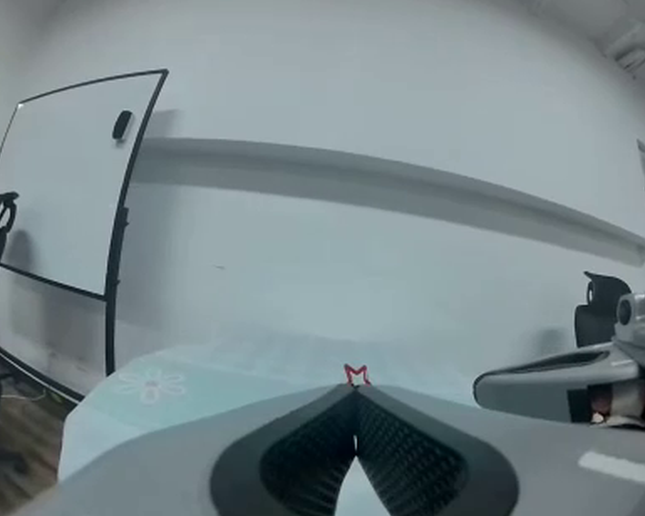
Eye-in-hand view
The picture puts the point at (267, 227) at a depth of 108 cm.
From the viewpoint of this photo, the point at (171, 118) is 97 cm away.
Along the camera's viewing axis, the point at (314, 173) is 109 cm out.
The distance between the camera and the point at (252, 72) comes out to 97 cm.
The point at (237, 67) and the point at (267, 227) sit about 75 cm from each other.
